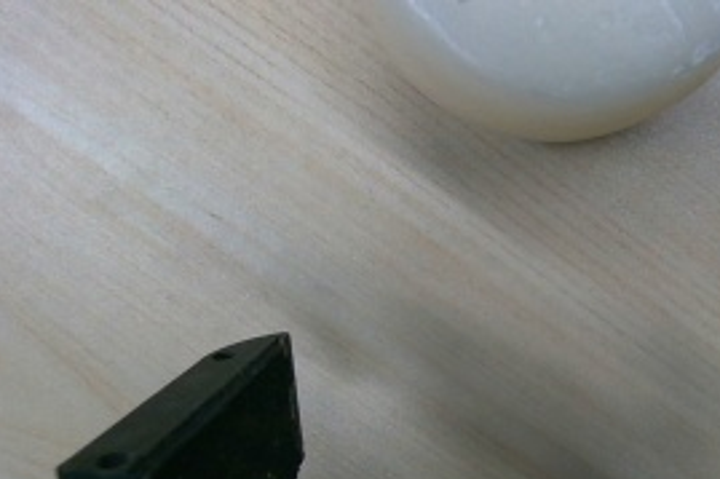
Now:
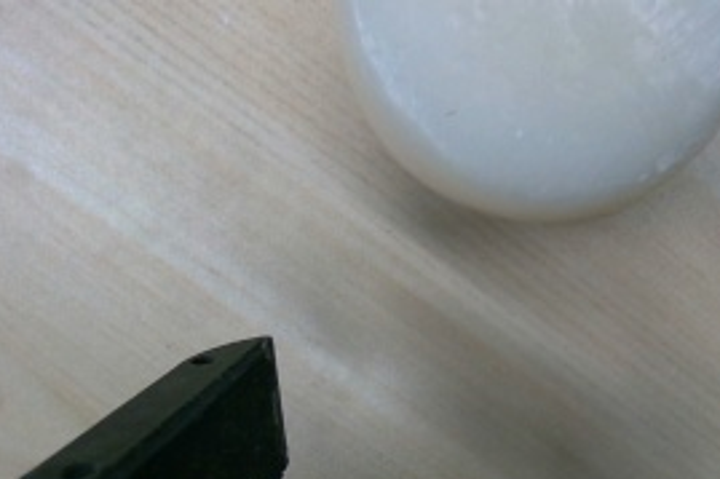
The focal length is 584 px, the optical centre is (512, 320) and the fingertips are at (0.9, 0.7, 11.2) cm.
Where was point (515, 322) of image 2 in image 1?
[538, 265]
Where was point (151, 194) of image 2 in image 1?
[147, 133]
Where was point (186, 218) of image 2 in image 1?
[184, 158]
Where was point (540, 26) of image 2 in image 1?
out of view
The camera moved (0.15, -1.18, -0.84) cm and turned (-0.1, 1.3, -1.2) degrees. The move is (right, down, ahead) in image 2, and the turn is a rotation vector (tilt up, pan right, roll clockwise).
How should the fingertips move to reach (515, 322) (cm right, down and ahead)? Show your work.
In image 1: (538, 265)
Lens distortion: small
Corrected for the turn = (538, 265) rotated by (0.1, -1.3, 1.2) degrees = (526, 264)
Disparity in y = 264 - 322 = -58 px
Pixels from centre = 264 - 320 = -56 px
Depth = (focal length * move down - pixels from centre * move ahead) / disparity = (584 * (-1.18) - (-56) * (-0.84)) / (-58) = (-689.12 - 47.04) / (-58) = -736.16 / (-58) = 12.7 cm
Right of the camera = (x - centre x) * depth / focal length = (515 - 512) * 12.7 / 584 = 0.1 cm
Down from the camera = (y - centre y) * depth / focal length = (322 - 320) * 12.7 / 584 = 0.0 cm
From the fingertips = (right, down, depth) - fingertips = (0.1, 0.0, 12.7) - (0.9, 0.7, 11.2) = (-0.8, -0.7, 1.5) cm
Between the fingers? no
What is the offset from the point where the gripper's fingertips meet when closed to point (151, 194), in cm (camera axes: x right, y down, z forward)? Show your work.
In image 1: (147, 133)
Lens distortion: small
Corrected for the turn = (147, 133) rotated by (0.1, -1.3, 1.2) degrees = (132, 121)
Disparity in y = 121 - 194 = -73 px
Pixels from centre = 121 - 320 = -199 px
Depth = (focal length * move down - pixels from centre * move ahead) / disparity = (584 * (-1.18) - (-199) * (-0.84)) / (-73) = (-689.12 - 167.16) / (-73) = -856.28 / (-73) = 11.7 cm
Right of the camera = (x - centre x) * depth / focal length = (151 - 512) * 11.7 / 584 = -7.2 cm
Down from the camera = (y - centre y) * depth / focal length = (194 - 320) * 11.7 / 584 = -2.5 cm
From the fingertips = (right, down, depth) - fingertips = (-7.2, -2.5, 11.7) - (0.9, 0.7, 11.2) = (-8.1, -3.2, 0.5) cm
Between the fingers? no
